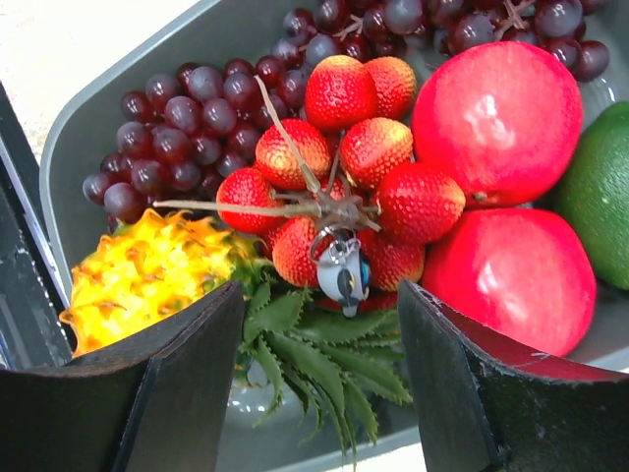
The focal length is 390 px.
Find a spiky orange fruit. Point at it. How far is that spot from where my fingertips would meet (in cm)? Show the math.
Where the fingertips would meet: pixel (318, 288), depth ≈ 14.9 cm
Spiky orange fruit: pixel (147, 270), depth ≈ 18.8 cm
Ahead = object depth - fingertip depth = 18.8 - 14.9 = 3.9 cm
Right of the fingertips ≈ -8.4 cm
Down from the fingertips ≈ -0.4 cm
Distance = √(ahead² + right² + down²) = √(3.9² + (-8.4)² + (-0.4)²) = 9.3 cm
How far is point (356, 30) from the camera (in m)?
0.224
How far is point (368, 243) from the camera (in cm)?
19.3
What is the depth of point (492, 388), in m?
0.066
